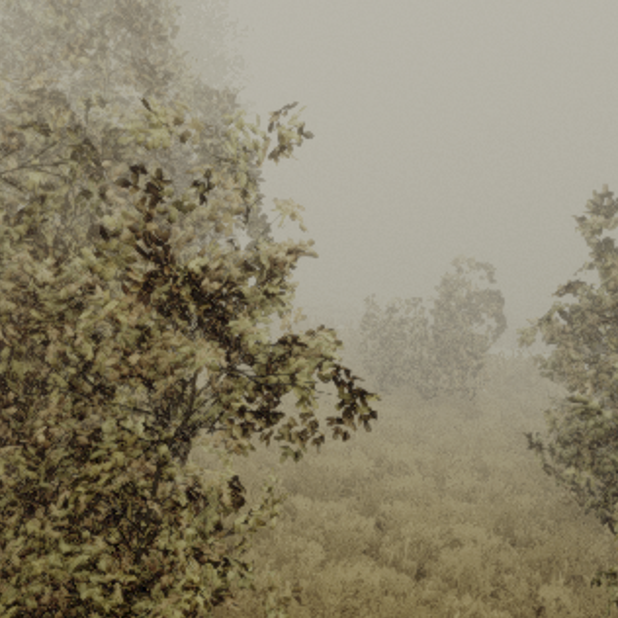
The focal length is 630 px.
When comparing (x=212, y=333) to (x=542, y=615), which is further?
(x=542, y=615)

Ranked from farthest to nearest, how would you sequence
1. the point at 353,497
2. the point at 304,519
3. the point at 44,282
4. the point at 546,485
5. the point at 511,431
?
the point at 511,431, the point at 546,485, the point at 353,497, the point at 304,519, the point at 44,282

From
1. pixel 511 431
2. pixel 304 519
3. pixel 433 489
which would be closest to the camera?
pixel 304 519

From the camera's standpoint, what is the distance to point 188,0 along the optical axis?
23139 millimetres

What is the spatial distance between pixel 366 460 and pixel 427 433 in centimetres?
413

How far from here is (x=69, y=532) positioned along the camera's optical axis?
155 inches

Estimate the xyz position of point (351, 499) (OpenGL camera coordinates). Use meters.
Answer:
(0.64, -2.91, -9.54)

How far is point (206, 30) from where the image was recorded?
25.7 meters

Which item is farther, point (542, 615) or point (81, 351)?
point (542, 615)

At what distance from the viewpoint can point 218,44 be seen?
2421cm

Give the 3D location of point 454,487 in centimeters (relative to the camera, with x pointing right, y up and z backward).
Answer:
(252, -310, -1085)

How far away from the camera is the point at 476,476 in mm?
11895

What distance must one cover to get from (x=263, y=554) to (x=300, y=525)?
0.81m

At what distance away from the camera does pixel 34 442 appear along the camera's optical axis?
151 inches

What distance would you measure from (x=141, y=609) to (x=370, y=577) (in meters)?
3.32

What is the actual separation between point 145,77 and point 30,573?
562 centimetres

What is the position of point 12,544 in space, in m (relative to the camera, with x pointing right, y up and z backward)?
(-1.77, -1.41, -3.74)

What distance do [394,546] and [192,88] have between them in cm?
786

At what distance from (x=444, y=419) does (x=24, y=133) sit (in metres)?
12.5

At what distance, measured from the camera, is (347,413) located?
362 cm

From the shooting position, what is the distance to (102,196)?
384 cm

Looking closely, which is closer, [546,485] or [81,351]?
[81,351]

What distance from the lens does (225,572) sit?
13.4 feet
